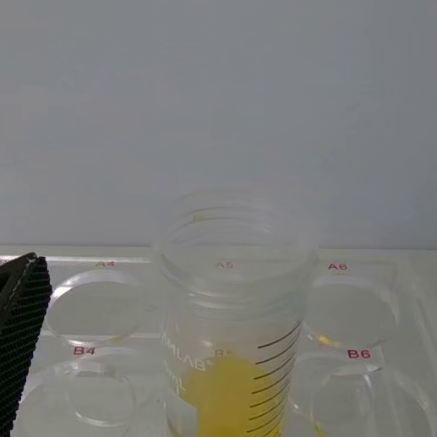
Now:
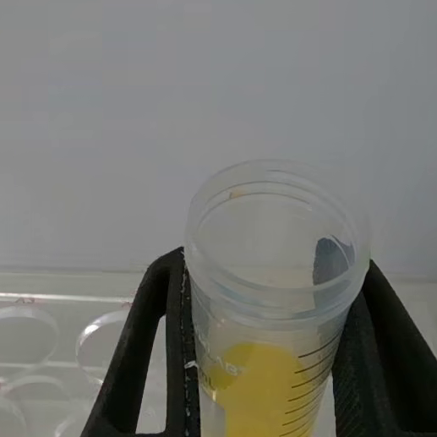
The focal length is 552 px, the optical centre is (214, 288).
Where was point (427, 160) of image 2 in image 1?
[425, 115]
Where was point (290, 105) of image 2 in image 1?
[278, 57]
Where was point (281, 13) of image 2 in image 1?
out of view
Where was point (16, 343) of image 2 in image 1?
out of view
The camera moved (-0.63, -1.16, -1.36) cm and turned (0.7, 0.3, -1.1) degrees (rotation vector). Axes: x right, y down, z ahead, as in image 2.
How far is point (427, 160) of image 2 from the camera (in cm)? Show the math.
In image 1: (425, 115)
Lens distortion: small
Without the rotation = (425, 115) rotated by (-0.7, -0.3, 1.1) degrees = (424, 127)
Shift in y = 127 - 160 = -33 px
Pixels from centre = 127 - 288 = -161 px
Depth = (focal length * move down - pixels from centre * move ahead) / shift = (552 * (-1.16) - (-161) * (-1.36)) / (-33) = (-640.32 - 218.96) / (-33) = -859.28 / (-33) = 26.0 cm
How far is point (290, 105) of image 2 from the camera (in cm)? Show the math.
In image 1: (278, 57)
Lens distortion: small
Without the rotation = (278, 57) rotated by (-0.7, -0.3, 1.1) degrees = (279, 66)
Shift in y = 66 - 105 = -39 px
Pixels from centre = 66 - 288 = -222 px
Depth = (focal length * move down - pixels from centre * move ahead) / shift = (552 * (-1.16) - (-222) * (-1.36)) / (-39) = (-640.32 - 301.92) / (-39) = -942.24 / (-39) = 24.2 cm
